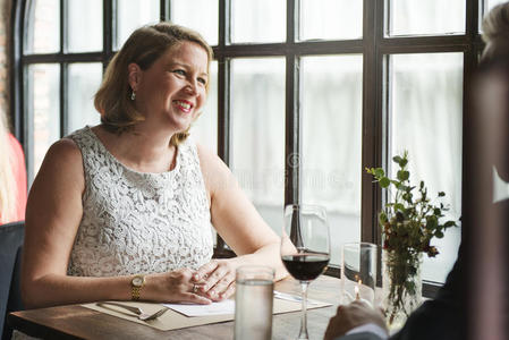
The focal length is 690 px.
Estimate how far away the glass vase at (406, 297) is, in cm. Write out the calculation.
Endpoints: (420, 254), (391, 333)
Real size: about 19.4 cm
Size in the image = sqrt((420 - 391)^2 + (333 - 254)^2) = 84 px
Depth = focal length * real size / size in the image = 690 * 19.4 / 84 = 159.4 cm
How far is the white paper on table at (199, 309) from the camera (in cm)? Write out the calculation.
Endpoints: (164, 306), (234, 301)
Real size: about 18.0 cm
Size in the image = sqrt((234 - 164)^2 + (306 - 301)^2) = 70 px
Depth = focal length * real size / size in the image = 690 * 18.0 / 70 = 177.4 cm
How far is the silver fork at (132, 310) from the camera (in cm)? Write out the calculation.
Endpoints: (96, 304), (167, 311)
Real size: about 17.8 cm
Size in the image = sqrt((167 - 96)^2 + (311 - 304)^2) = 71 px
Depth = focal length * real size / size in the image = 690 * 17.8 / 71 = 173.0 cm
